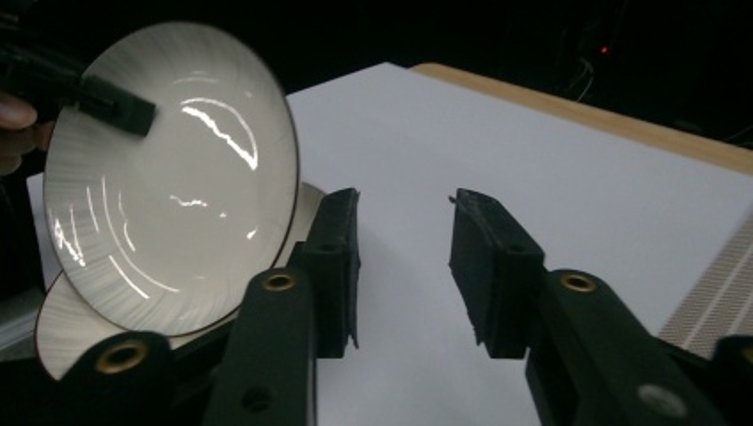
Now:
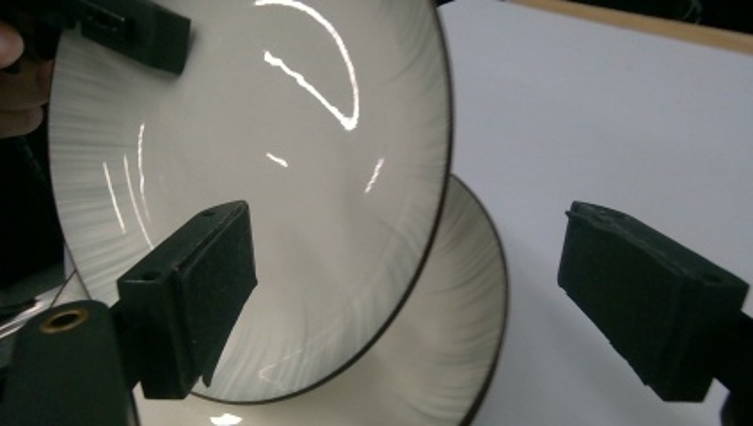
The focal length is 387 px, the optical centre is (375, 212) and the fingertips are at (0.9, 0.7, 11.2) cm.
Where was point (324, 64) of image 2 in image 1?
[238, 133]
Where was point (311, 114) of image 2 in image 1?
[232, 160]
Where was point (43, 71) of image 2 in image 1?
[39, 130]
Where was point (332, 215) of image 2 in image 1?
[243, 216]
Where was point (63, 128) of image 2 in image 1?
[56, 171]
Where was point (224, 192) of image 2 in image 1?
[174, 209]
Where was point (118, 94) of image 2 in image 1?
[100, 148]
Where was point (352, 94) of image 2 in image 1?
[253, 149]
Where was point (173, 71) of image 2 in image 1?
[141, 134]
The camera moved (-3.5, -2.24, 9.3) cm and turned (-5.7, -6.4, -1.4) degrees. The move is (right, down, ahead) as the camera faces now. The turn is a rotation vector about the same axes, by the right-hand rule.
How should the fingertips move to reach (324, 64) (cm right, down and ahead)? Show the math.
In image 1: (238, 133)
Lens distortion: small
With the camera's turn undone = (238, 133) rotated by (5.7, 6.4, 1.4) degrees = (285, 92)
Disparity in x = 285 - 324 = -39 px
Pixels from centre = 285 - 375 = -90 px
Depth = (focal length × move right - pixels from centre × move ahead) / disparity = (387 × (-3.5) - (-90) × 9.3) / (-39) = (-1354.5 - (-837)) / (-39) = -517.5 / (-39) = 13.3 cm
Right of the camera = (x - centre x) × depth / focal length = (324 - 375) × 13.3 / 387 = -1.8 cm
Down from the camera = (y - centre y) × depth / focal length = (64 - 212) × 13.3 / 387 = -5.1 cm
From the fingertips = (right, down, depth) - fingertips = (-1.8, -5.1, 13.3) - (0.9, 0.7, 11.2) = (-2.7, -5.8, 2.1) cm
Between the fingers? no
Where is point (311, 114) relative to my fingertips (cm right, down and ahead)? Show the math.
In image 1: (232, 160)
Lens distortion: small
With the camera's turn undone = (232, 160) rotated by (5.7, 6.4, 1.4) degrees = (279, 120)
Disparity in x = 279 - 311 = -32 px
Pixels from centre = 279 - 375 = -96 px
Depth = (focal length × move right - pixels from centre × move ahead) / disparity = (387 × (-3.5) - (-96) × 9.3) / (-32) = (-1354.5 - (-892.8)) / (-32) = -461.7 / (-32) = 14.4 cm
Right of the camera = (x - centre x) × depth / focal length = (311 - 375) × 14.4 / 387 = -2.4 cm
Down from the camera = (y - centre y) × depth / focal length = (114 - 212) × 14.4 / 387 = -3.6 cm
From the fingertips = (right, down, depth) - fingertips = (-2.4, -3.6, 14.4) - (0.9, 0.7, 11.2) = (-3.3, -4.3, 3.2) cm
Between the fingers? no
